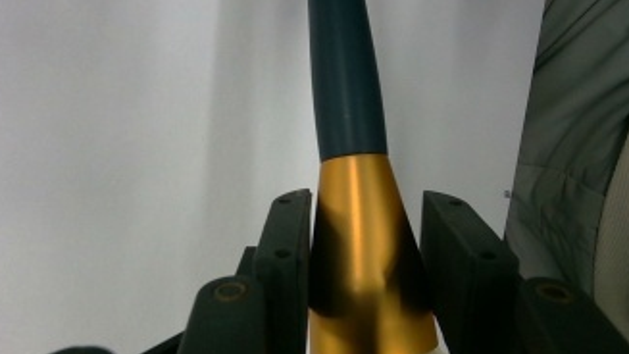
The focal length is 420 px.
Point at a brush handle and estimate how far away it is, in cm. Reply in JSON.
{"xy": [351, 133], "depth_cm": 8.3}
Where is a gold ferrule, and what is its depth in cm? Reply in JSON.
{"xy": [370, 316], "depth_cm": 7.8}
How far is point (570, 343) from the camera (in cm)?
5.4
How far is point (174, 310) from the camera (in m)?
0.186
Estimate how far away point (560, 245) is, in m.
0.254
